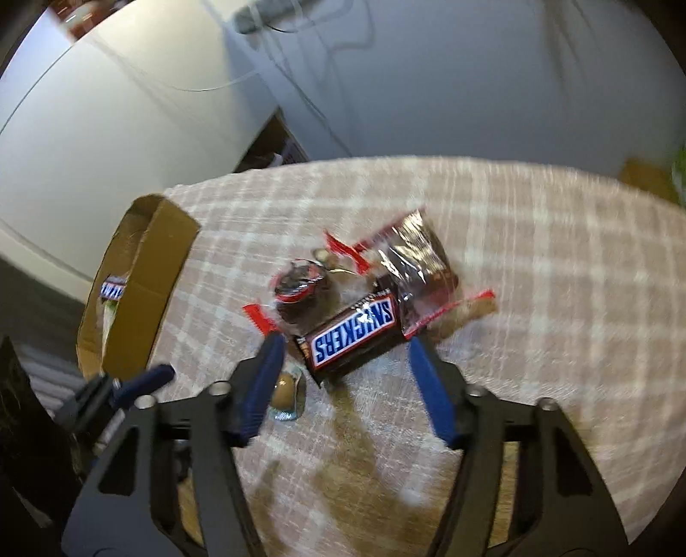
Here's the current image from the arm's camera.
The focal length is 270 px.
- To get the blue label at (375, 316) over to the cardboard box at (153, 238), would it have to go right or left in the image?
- Left.
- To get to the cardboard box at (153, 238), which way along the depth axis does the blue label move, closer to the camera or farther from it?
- Farther.
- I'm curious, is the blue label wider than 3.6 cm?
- Nope.
